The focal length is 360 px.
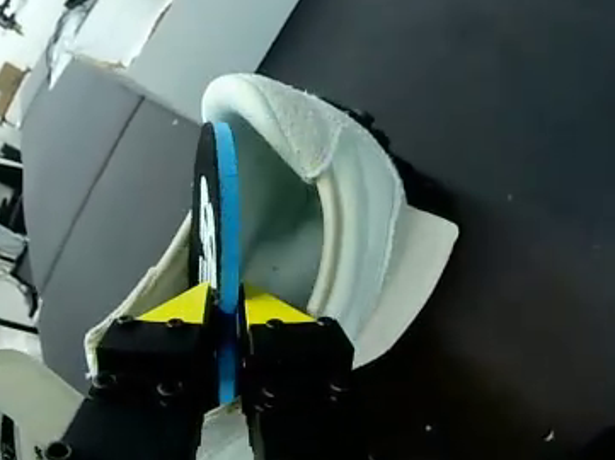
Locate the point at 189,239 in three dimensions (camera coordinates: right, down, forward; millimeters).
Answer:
(-47, 5, 142)

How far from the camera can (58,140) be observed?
62.2cm

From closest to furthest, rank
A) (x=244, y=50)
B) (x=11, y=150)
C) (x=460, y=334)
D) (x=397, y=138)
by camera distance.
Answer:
(x=460, y=334) → (x=397, y=138) → (x=244, y=50) → (x=11, y=150)

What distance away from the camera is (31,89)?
138.2 cm

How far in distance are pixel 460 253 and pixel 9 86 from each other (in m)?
4.377

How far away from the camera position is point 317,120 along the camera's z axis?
0.343ft

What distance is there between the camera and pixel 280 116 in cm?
10.0

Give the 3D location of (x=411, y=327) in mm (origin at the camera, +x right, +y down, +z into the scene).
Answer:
(52, 49, 167)

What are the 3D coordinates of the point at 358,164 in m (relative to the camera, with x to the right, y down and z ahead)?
(0.016, -0.020, 0.112)

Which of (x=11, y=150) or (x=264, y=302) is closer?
(x=264, y=302)

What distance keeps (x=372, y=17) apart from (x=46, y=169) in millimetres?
713

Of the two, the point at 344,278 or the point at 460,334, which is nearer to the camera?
the point at 344,278

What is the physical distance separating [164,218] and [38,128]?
919 millimetres

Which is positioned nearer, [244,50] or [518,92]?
[518,92]

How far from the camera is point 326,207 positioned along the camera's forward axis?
108mm

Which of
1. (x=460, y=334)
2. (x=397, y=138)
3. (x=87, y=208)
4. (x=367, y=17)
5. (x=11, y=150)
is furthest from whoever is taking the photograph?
(x=11, y=150)

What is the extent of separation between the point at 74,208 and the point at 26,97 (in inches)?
64.58

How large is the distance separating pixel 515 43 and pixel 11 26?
5.580 ft

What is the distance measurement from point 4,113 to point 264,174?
434.6 cm

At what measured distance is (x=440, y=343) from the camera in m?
0.157

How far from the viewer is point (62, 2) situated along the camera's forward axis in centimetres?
261.5

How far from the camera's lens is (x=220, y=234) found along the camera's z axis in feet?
0.325

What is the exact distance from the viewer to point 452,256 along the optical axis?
0.165 m
